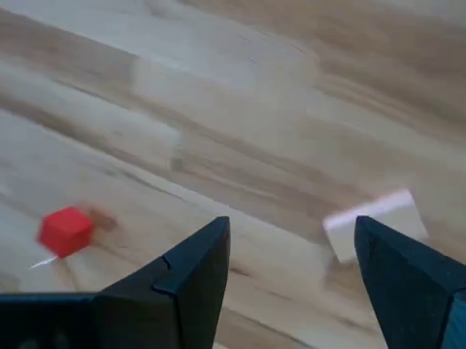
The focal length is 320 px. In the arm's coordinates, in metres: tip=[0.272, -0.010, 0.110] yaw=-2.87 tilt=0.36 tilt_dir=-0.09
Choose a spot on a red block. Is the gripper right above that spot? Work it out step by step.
Red block: pixel (67, 228)
Where the gripper would land: (339, 163)
Offset right in the picture ≈ -0.226 m
Offset up in the picture ≈ -0.067 m
Picture right, in the arm's axes = (cos(yaw), sin(yaw)) = (cos(-2.87), sin(-2.87)) = (-0.963, -0.268)
Picture up, in the arm's axes = (-sin(yaw), cos(yaw)) = (0.268, -0.963)
Move = offset right * picture right + offset up * picture up = -0.226 * (-0.963, -0.268) + (-0.067) * (0.268, -0.963) = (0.200, 0.125) m
New position = tip + move = (0.272, -0.010) + (0.200, 0.125) = (0.472, 0.115) m
Length of the move = sqrt(0.200^2 + 0.125^2) = 0.236 m
Lined up (within 0.02 m)? 0.236 >= 0.02, so no
